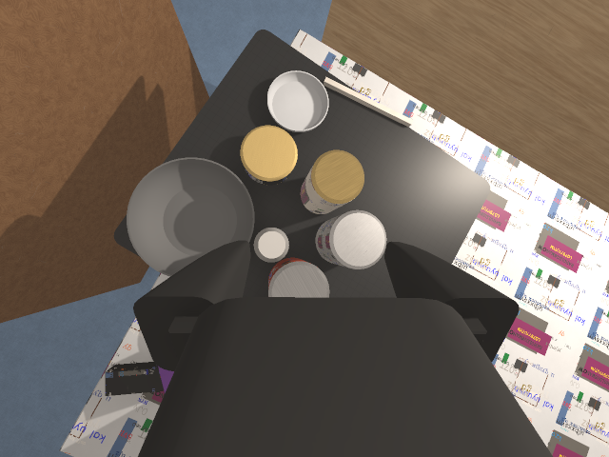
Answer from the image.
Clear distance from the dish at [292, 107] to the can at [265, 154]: 0.008 metres
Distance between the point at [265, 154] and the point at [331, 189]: 0.135 metres
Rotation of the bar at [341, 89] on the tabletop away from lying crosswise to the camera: 23°
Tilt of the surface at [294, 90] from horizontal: 0°
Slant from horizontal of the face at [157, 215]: 37°
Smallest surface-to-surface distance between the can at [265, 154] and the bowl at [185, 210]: 0.020 metres
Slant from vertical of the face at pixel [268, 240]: 90°
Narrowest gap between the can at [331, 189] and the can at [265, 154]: 0.024 metres
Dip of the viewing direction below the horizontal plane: 82°
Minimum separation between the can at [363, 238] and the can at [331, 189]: 0.010 metres
